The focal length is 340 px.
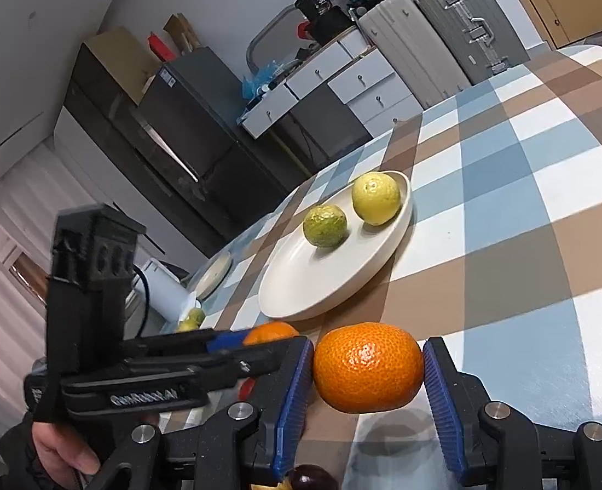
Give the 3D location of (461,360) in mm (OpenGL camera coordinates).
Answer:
(84, -62, -157)

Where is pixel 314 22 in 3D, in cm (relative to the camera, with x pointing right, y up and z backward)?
(1.4, 121.8, -155.3)

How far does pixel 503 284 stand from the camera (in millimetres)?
169

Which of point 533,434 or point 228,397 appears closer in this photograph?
point 533,434

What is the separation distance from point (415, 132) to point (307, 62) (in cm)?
148.1

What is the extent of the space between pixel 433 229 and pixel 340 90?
169.1 cm

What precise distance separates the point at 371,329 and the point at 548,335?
9.6 cm

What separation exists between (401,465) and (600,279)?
0.141m

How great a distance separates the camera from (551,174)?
0.197 meters

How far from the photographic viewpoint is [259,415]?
7.7 centimetres

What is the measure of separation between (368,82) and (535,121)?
1574mm

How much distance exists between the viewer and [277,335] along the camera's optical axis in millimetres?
200

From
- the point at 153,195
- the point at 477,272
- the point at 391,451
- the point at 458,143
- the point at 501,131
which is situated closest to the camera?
the point at 391,451

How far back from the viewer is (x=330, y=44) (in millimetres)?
1584

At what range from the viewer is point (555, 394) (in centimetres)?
10.3

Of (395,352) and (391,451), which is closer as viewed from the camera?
(395,352)

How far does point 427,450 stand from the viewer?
13.3cm

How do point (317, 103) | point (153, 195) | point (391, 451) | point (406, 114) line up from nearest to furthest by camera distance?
1. point (391, 451)
2. point (406, 114)
3. point (317, 103)
4. point (153, 195)

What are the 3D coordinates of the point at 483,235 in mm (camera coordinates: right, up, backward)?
(128, 8, -212)

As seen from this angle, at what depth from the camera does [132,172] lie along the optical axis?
2.847 m

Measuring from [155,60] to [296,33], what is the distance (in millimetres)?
1350

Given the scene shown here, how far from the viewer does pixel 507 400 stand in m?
0.120
